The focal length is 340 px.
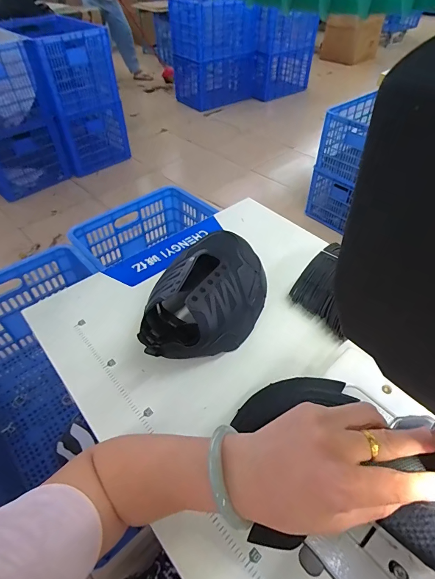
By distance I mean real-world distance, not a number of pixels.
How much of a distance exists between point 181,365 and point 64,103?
2228mm

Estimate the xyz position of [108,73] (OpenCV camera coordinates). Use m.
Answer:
(-0.702, -1.394, 2.170)

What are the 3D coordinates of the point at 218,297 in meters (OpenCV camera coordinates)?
(0.002, 0.012, 0.480)

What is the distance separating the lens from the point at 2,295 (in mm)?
907

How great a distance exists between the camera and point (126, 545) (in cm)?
94.3

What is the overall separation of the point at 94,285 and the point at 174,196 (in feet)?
2.232

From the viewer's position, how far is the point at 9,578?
0.678ft

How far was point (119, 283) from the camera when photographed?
0.615 metres

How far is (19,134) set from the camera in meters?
1.955

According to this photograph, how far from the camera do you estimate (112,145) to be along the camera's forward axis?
2.456 m

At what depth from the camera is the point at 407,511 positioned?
0.224m

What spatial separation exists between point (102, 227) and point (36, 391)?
1.711ft

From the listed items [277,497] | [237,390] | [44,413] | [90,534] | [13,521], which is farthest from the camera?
[44,413]

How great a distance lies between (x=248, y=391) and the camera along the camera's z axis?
46.5cm

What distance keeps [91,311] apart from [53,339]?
0.240 ft

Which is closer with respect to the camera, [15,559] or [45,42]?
[15,559]

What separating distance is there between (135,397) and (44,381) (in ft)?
2.114

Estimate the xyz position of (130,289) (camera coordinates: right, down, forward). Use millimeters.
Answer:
(-157, 0, 610)

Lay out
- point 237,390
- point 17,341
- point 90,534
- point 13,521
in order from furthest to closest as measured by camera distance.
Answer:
1. point 17,341
2. point 237,390
3. point 90,534
4. point 13,521

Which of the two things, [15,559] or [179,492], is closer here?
[15,559]

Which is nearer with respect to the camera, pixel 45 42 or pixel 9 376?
pixel 9 376

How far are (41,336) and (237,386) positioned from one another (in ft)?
1.021

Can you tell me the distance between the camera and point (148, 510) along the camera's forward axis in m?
0.292
